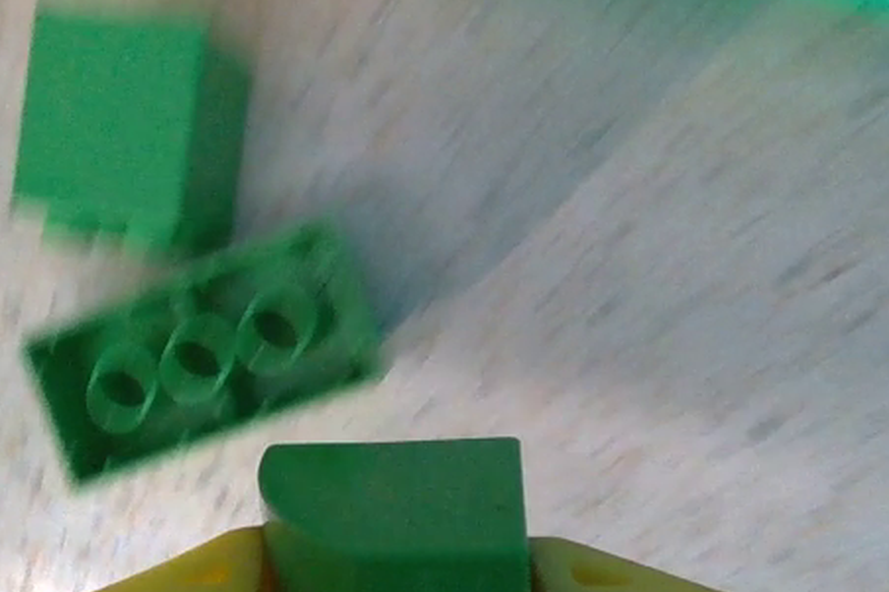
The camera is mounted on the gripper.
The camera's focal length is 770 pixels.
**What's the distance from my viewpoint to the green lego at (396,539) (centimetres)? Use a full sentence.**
From the viewpoint of this photo, the green lego at (396,539) is 7.3 cm away.

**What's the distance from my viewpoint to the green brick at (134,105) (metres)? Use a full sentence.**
The distance from the camera to the green brick at (134,105) is 0.133 m.

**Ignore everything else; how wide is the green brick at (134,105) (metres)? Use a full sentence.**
To grasp the green brick at (134,105), the gripper must open about 0.041 m.

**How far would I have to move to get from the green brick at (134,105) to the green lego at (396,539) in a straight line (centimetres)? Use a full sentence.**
Between the green brick at (134,105) and the green lego at (396,539), the distance is 9.4 cm.

